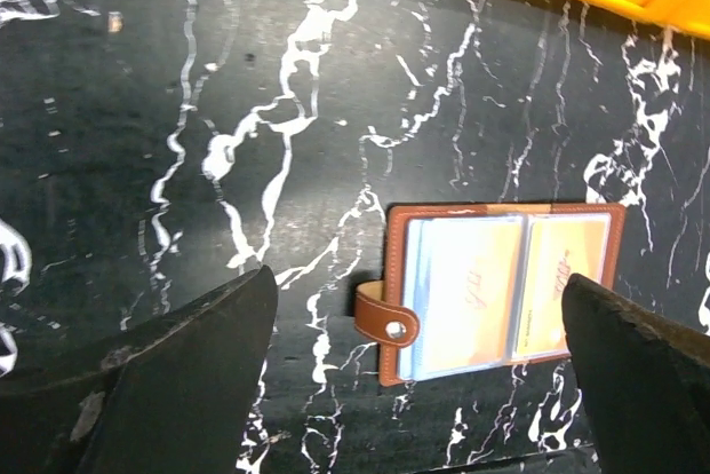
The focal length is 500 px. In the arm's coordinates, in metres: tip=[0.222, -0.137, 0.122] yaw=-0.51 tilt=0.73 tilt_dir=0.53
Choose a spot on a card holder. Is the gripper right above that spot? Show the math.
Card holder: at (387, 322)
Going straight down, the gripper lands at: (328, 208)
Gap right in the picture ≈ 0.019 m
Gap up in the picture ≈ -0.052 m
Picture right, in the arm's axes = (cos(yaw), sin(yaw)) = (cos(-0.51), sin(-0.51)) = (0.873, -0.488)
Picture up, in the arm's axes = (-sin(yaw), cos(yaw)) = (0.488, 0.873)
Move = gap right × picture right + gap up × picture up = 0.019 × (0.873, -0.488) + (-0.052) × (0.488, 0.873) = (-0.009, -0.055) m
Goal = tip + move = (0.222, -0.137) + (-0.009, -0.055) = (0.213, -0.192) m
Distance to move = √((-0.009)² + (-0.055)²) = 0.056 m
Lined up (within 0.02 m)? 0.056 ≥ 0.02, so no
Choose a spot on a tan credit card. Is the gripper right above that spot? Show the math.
Tan credit card: at (568, 236)
Going straight down, the gripper lands at: (328, 208)
Gap right in the picture ≈ 0.143 m
Gap up in the picture ≈ -0.029 m
Picture right, in the arm's axes = (cos(yaw), sin(yaw)) = (cos(-0.51), sin(-0.51)) = (0.873, -0.488)
Picture up, in the arm's axes = (-sin(yaw), cos(yaw)) = (0.488, 0.873)
Move = gap right × picture right + gap up × picture up = 0.143 × (0.873, -0.488) + (-0.029) × (0.488, 0.873) = (0.111, -0.095) m
Goal = tip + move = (0.222, -0.137) + (0.111, -0.095) = (0.333, -0.232) m
Distance to move = √(0.111² + (-0.095)²) = 0.146 m
Lined up (within 0.02 m)? 0.146 ≥ 0.02, so no
